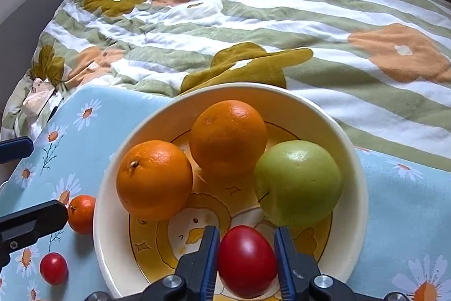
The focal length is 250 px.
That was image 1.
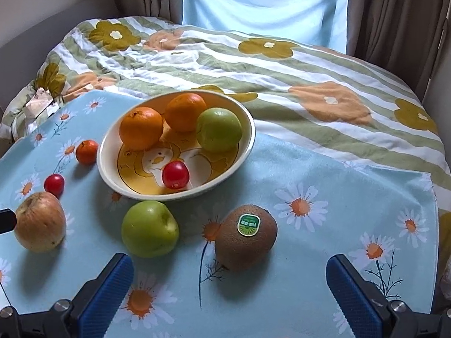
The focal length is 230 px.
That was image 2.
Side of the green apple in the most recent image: left.
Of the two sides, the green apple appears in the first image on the right.
